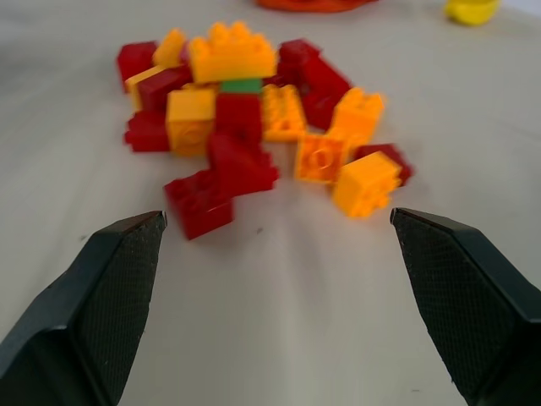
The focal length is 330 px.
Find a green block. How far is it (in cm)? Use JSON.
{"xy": [247, 85], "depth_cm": 24.0}
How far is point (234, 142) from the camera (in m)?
0.205
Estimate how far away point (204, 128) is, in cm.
21.7
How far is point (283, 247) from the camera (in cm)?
18.8
